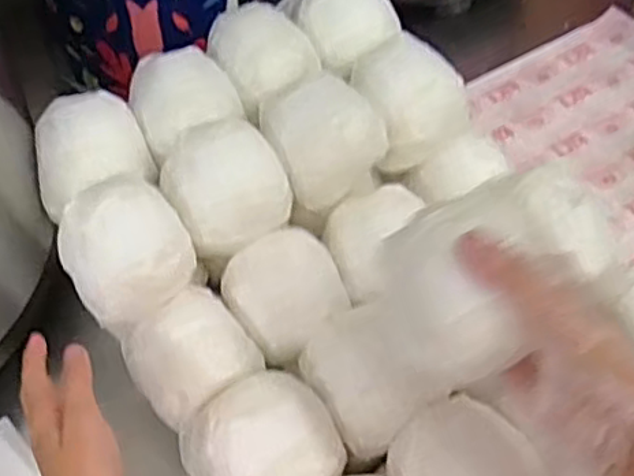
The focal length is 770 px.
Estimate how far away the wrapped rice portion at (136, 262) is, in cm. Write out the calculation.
Edge pixels: (89, 187), (160, 307)
Actual size ≈ 8.9 cm
Size in the image = √((160 − 89)² + (307 − 187)²) = 139 px
Distance from the camera = focal length × actual size ÷ size in the image = 770 × 8.9 ÷ 139 = 49.3 cm
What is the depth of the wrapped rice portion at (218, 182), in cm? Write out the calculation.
Edge pixels: (193, 127), (257, 239)
Actual size ≈ 8.6 cm
Size in the image = √((257 − 193)² + (239 − 127)²) = 129 px
Distance from the camera = focal length × actual size ÷ size in the image = 770 × 8.6 ÷ 129 = 51.3 cm
